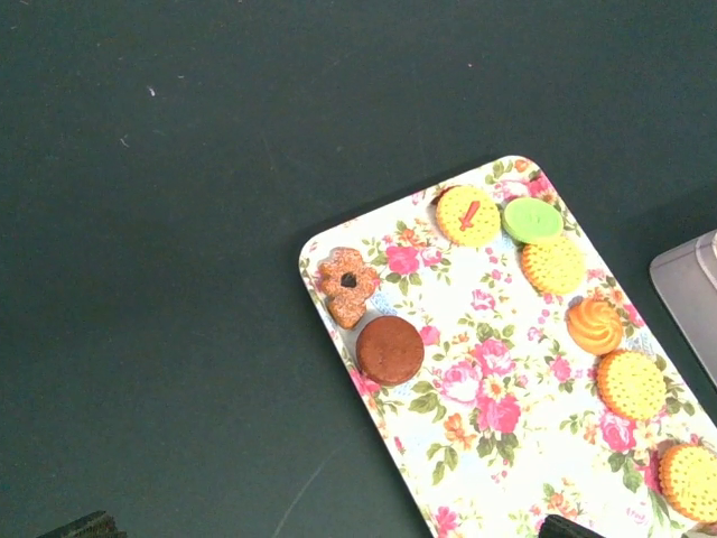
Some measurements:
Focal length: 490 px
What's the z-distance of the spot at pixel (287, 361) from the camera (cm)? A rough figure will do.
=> 32
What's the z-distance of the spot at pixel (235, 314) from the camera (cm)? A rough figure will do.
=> 32
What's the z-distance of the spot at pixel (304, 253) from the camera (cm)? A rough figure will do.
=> 33
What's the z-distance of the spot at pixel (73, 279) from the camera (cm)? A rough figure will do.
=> 30
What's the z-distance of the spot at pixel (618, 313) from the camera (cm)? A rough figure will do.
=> 37
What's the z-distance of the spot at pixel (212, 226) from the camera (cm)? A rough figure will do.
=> 34
